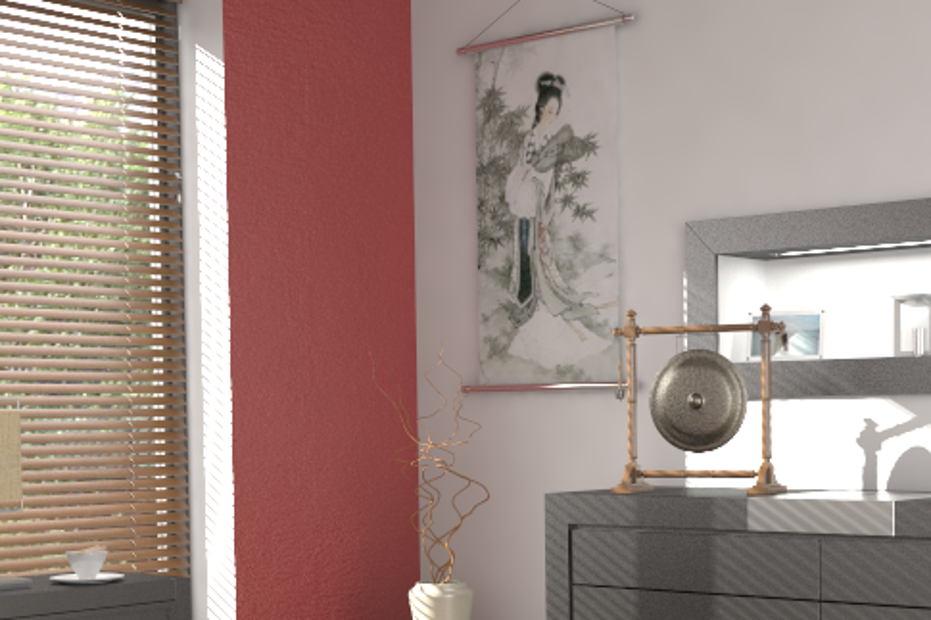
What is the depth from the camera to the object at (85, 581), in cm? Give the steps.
Edges: (49, 580), (124, 576)
Physical size parallel to the image plane ~ 18.6 cm
Apparent size = sqrt((124 - 49)**2 + (580 - 576)**2) = 75 px
Focal length ~ 1700 px
Distance from the camera = focal length * physical size / apparent size = 1700 * 18.6 / 75 = 421.6 cm
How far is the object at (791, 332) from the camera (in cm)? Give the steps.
Edges: (748, 338), (821, 338)
Physical size parallel to the image plane ~ 21.0 cm
Apparent size = 821 - 748 = 73 px
Distance from the camera = focal length * physical size / apparent size = 1700 * 21.0 / 73 = 489.0 cm
